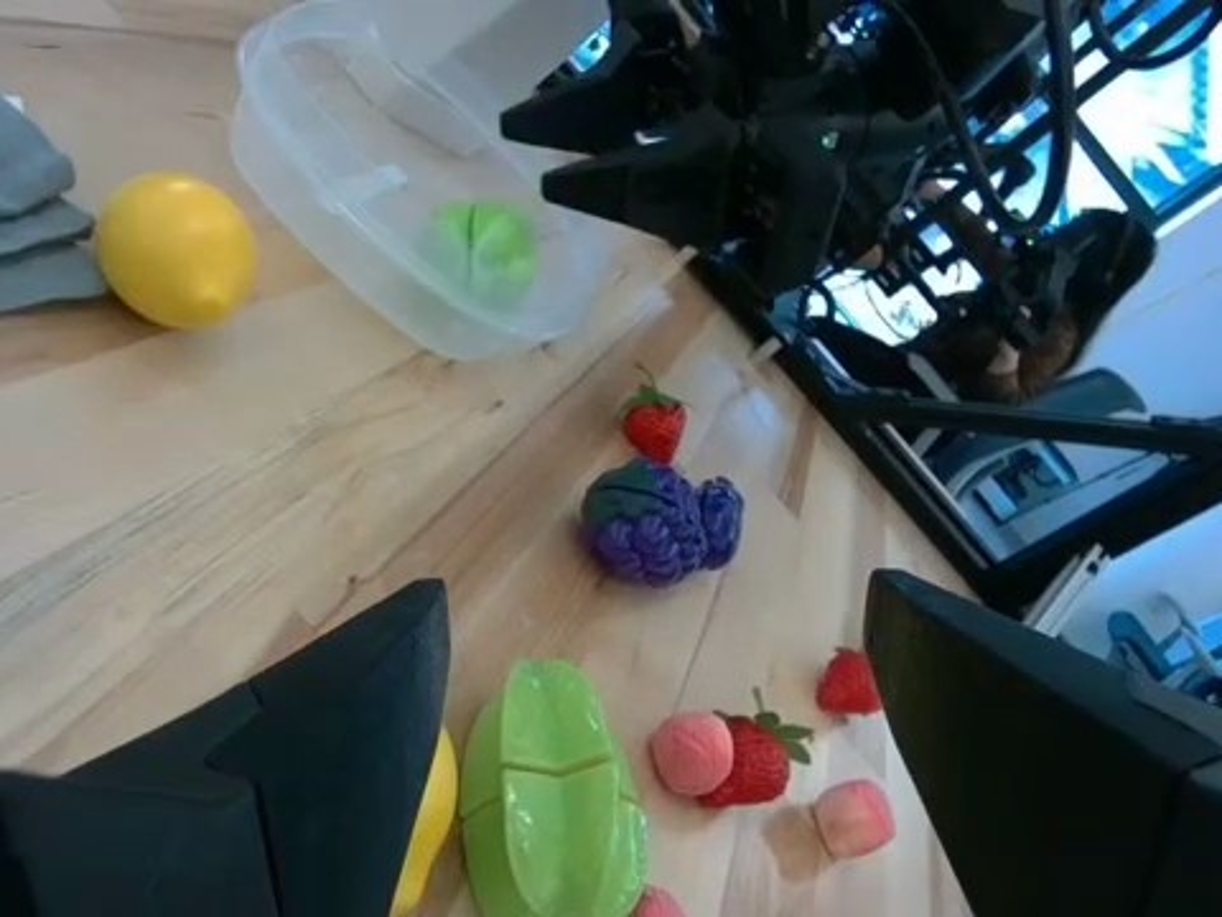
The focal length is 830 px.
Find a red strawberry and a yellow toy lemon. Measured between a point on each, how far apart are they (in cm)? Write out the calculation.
Red strawberry: pixel (770, 739), depth ~ 31.1 cm
Yellow toy lemon: pixel (171, 227), depth ~ 23.1 cm
Difference across the image ~ 25.3 cm
Depth difference = 31.1 - 23.1 = 8.0 cm
Distance = sqrt(difference across the image**2 + depth difference**2) = sqrt(25.3**2 + 8.0**2) = 26.5 cm
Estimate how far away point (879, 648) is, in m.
0.10
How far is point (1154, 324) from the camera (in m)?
4.21
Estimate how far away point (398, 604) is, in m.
0.10
